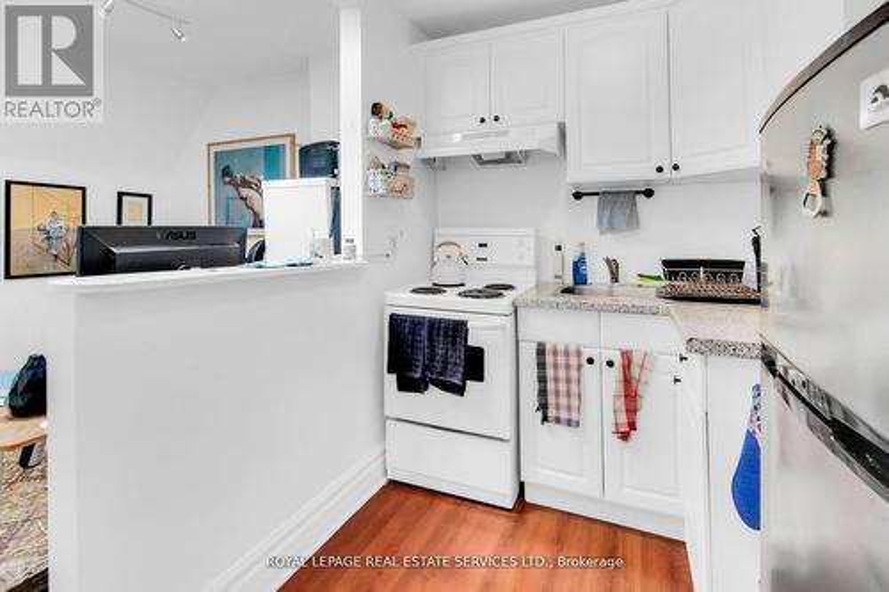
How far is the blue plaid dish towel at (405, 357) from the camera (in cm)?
221.9
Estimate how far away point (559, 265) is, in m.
2.65
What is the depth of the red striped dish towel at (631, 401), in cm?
190.6
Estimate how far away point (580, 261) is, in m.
2.58
